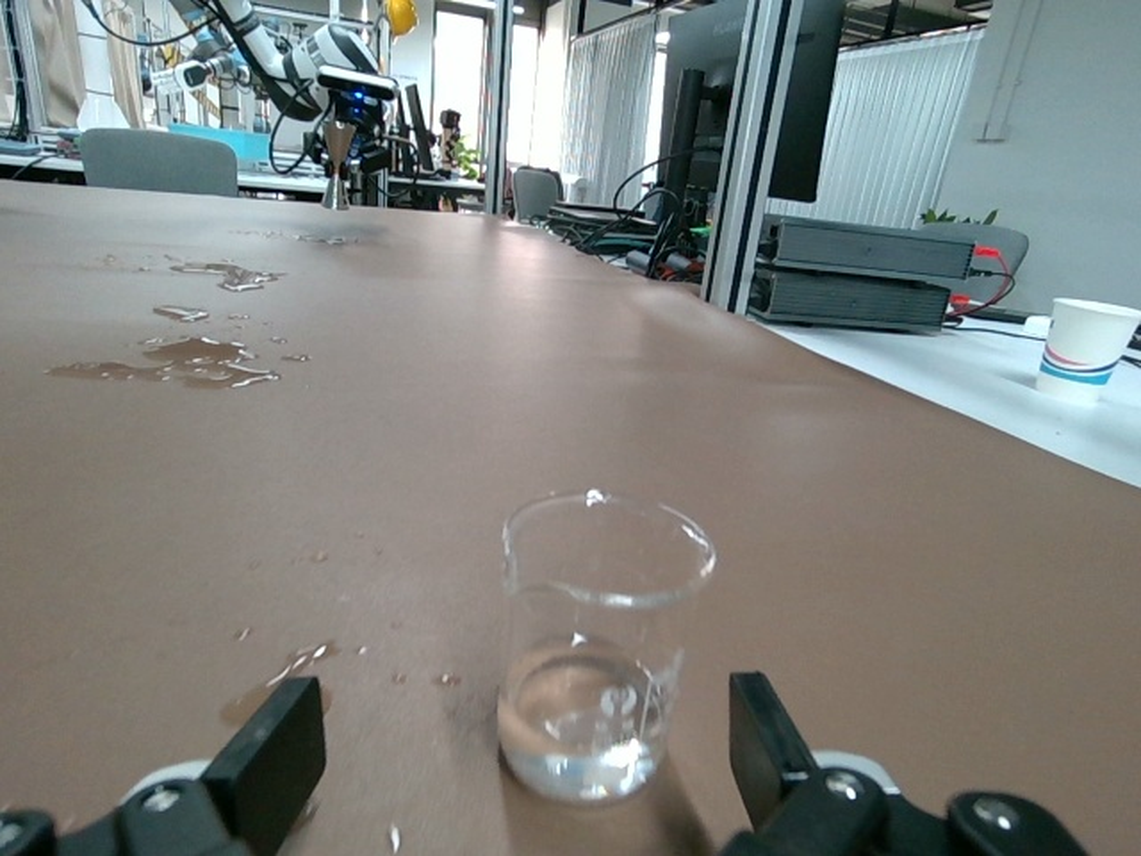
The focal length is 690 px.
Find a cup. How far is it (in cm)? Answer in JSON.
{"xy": [603, 569], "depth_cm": 26.4}
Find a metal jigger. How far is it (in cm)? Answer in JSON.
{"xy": [339, 132], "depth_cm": 108.9}
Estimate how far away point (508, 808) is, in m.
0.163
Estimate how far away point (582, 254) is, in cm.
120.5
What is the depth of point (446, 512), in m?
0.292
